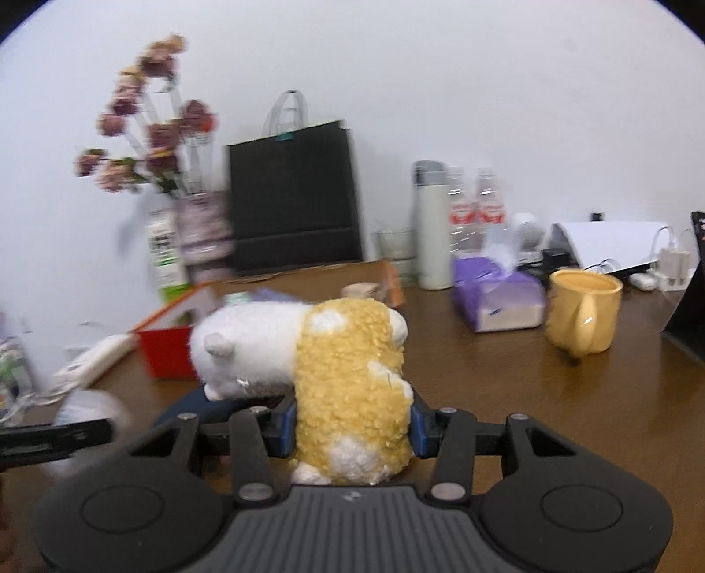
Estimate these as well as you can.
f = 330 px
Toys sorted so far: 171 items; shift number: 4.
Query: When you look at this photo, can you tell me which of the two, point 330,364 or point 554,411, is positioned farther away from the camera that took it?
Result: Point 554,411.
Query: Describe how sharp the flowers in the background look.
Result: Blurry and out of focus.
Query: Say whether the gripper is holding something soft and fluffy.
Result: Yes, it is.
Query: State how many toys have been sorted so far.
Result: So far, 171 items have been sorted.
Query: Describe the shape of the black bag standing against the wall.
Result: The black bag is roughly rectangular, with a looped handle on top.
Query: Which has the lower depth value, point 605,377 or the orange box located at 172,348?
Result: Point 605,377.
